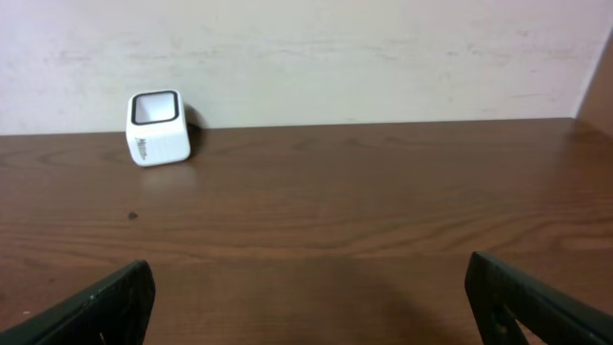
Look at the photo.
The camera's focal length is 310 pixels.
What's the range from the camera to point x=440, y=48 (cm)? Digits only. 53.3
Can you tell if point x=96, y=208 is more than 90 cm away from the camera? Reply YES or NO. NO
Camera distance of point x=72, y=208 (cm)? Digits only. 40.8
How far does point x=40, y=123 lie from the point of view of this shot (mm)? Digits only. 607
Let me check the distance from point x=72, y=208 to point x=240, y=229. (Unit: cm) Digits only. 23.8
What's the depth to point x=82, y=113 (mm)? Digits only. 596
